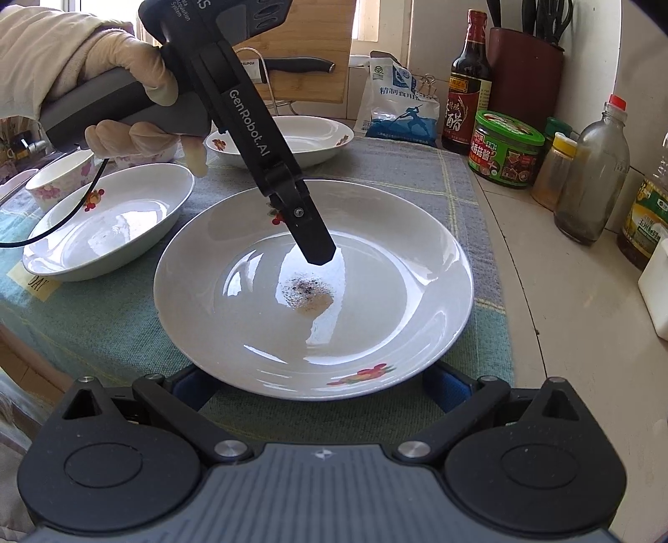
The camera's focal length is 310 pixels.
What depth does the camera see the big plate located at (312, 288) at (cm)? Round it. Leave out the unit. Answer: 19
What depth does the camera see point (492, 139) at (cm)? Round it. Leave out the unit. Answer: 32
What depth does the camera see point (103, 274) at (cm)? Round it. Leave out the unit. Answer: 18
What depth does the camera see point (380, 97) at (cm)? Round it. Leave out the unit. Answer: 42
